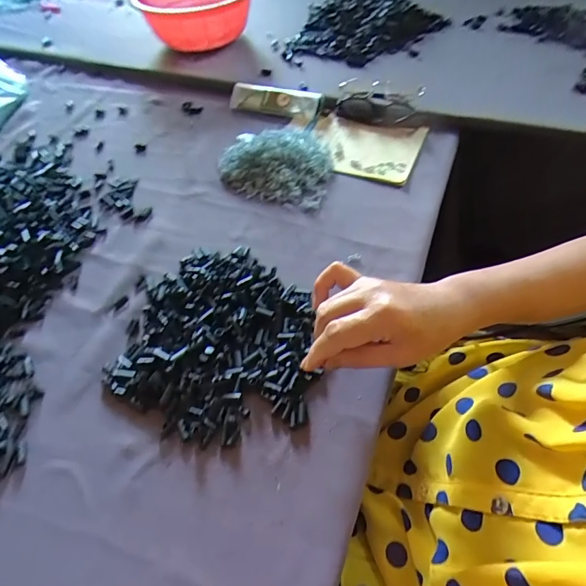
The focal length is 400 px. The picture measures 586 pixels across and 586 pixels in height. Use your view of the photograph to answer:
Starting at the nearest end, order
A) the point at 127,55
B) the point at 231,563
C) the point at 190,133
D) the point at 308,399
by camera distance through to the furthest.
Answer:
1. the point at 231,563
2. the point at 308,399
3. the point at 190,133
4. the point at 127,55

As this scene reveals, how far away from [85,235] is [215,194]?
179mm

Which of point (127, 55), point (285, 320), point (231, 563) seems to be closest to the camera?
point (231, 563)

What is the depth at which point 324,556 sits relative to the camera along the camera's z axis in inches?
11.64

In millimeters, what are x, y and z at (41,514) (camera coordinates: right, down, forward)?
(-209, 184, 330)

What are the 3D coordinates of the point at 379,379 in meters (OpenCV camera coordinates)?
(0.081, 0.081, 0.372)

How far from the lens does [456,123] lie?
0.600m

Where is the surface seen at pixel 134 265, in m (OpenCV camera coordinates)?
(-0.191, -0.033, 0.481)

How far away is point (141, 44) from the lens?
3.129 feet

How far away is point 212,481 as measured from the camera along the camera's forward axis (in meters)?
0.333

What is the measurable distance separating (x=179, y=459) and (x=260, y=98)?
58.3cm

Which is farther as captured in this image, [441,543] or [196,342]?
[196,342]

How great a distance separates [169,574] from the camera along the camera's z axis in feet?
0.973

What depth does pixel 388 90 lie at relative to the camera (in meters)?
0.630

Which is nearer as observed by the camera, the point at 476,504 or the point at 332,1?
the point at 476,504

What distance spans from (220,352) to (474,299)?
23.7cm

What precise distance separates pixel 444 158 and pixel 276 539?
20.21 inches

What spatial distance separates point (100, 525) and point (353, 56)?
798 mm

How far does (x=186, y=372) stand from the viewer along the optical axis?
1.236 ft

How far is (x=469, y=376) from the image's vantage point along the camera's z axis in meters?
0.408

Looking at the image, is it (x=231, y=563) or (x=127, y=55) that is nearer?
(x=231, y=563)

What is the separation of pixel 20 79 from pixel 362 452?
917 millimetres

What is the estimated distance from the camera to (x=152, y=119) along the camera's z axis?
675mm
